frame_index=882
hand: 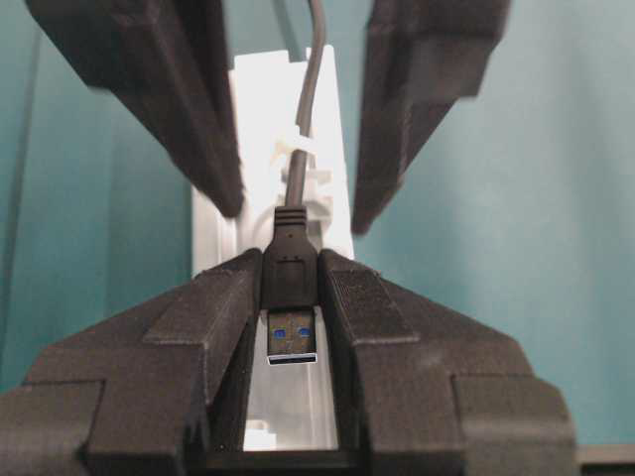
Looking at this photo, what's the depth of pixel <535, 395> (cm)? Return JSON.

{"answer_cm": 7.4}

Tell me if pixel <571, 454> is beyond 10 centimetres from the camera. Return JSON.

{"answer": false}

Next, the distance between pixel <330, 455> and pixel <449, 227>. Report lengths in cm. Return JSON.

{"answer_cm": 19.0}

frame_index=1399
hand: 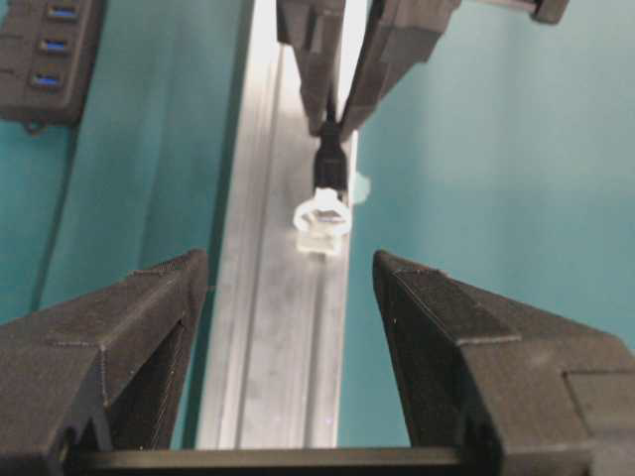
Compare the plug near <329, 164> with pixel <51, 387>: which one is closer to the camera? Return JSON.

{"answer": "pixel <51, 387>"}

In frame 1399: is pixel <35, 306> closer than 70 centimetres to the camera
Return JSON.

{"answer": true}

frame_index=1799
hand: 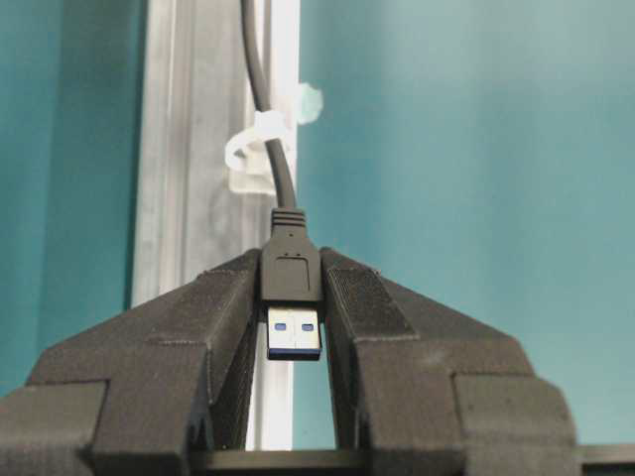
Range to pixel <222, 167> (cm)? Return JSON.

{"answer_cm": 25.3}

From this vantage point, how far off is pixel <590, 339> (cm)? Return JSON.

{"answer_cm": 26.4}

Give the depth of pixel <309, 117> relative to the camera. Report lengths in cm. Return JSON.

{"answer_cm": 27.3}

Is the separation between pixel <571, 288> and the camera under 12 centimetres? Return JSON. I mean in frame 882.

{"answer": false}

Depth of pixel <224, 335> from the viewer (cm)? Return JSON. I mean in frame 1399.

{"answer_cm": 29.0}

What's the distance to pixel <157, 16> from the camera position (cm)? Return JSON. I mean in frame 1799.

{"answer_cm": 26.0}

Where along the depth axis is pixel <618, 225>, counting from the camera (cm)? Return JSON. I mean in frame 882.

{"answer_cm": 24.9}

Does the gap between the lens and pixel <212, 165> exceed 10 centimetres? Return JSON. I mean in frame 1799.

{"answer": true}

